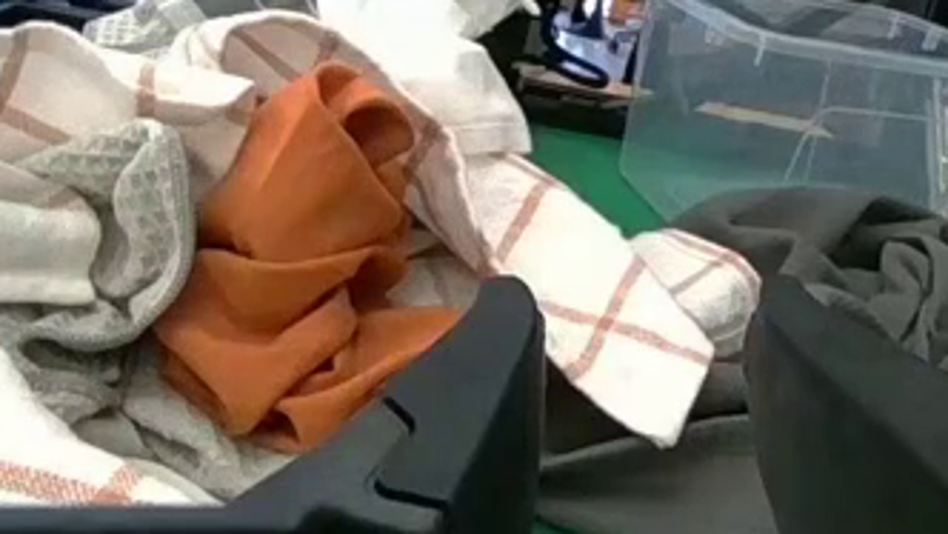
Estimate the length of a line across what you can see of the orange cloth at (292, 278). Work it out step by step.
Real span: about 11.5 cm
Edges: (182, 389), (404, 167)
Span in pixels = sqrt((404 - 182)^2 + (389 - 167)^2) = 314 px
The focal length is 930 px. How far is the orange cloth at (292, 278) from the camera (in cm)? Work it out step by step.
Depth = focal length * real span / span in pixels = 930 * 11.5 / 314 = 34.1 cm
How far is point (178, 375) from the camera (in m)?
0.338
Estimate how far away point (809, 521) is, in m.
0.085
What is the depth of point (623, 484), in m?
0.349
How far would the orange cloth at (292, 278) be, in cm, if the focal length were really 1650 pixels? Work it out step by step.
Depth = focal length * real span / span in pixels = 1650 * 11.5 / 314 = 60.4 cm
